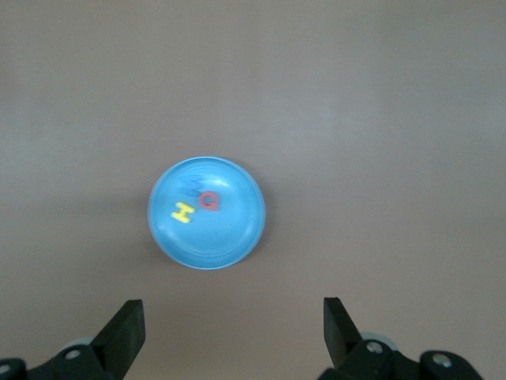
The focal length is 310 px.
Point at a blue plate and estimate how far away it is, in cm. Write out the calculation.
Location: (206, 209)
Edge pixels: (148, 212), (264, 212)
Size in pixels = 264 − 148 = 116 px
True size ≈ 20.0 cm
Distance from the camera = focal length × true size ÷ size in pixels = 310 × 20.0 ÷ 116 = 53.4 cm
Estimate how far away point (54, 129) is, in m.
0.53
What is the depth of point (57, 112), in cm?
53.0
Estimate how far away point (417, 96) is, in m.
0.53
